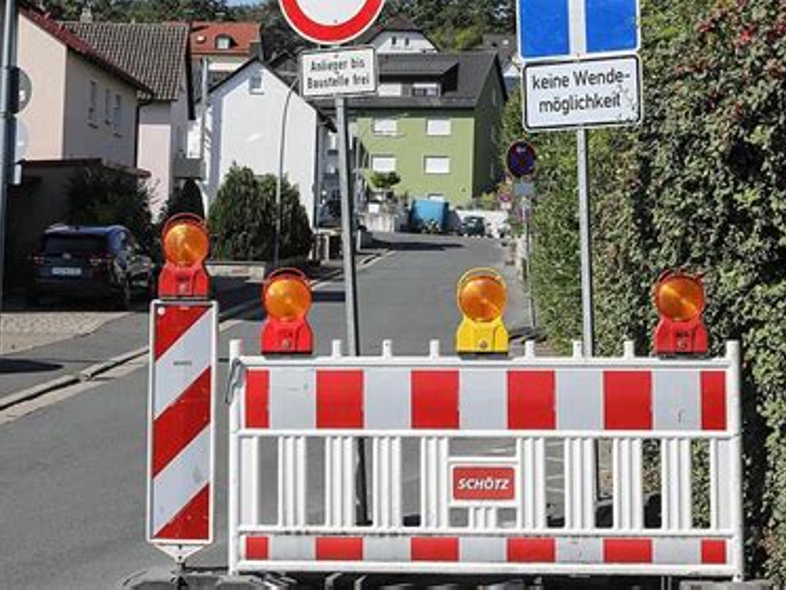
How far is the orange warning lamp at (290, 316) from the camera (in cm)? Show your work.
Edges: (287, 268), (287, 354)
True span ≈ 34.2 cm
Apparent span = 354 - 268 = 86 px
Focal length ≈ 1330 px
Depth = focal length × true span / apparent span = 1330 × 34.2 / 86 = 528.9 cm
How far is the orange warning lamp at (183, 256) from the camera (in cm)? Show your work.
Edges: (183, 213), (183, 299)
True span ≈ 35.4 cm
Apparent span = 299 - 213 = 86 px
Depth = focal length × true span / apparent span = 1330 × 35.4 / 86 = 547.5 cm
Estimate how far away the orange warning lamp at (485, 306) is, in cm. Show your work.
Edges: (482, 268), (482, 354)
True span ≈ 33.3 cm
Apparent span = 354 - 268 = 86 px
Depth = focal length × true span / apparent span = 1330 × 33.3 / 86 = 515.0 cm
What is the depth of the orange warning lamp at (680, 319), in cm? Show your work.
Edges: (680, 271), (680, 356)
True span ≈ 32.1 cm
Apparent span = 356 - 271 = 85 px
Depth = focal length × true span / apparent span = 1330 × 32.1 / 85 = 502.3 cm
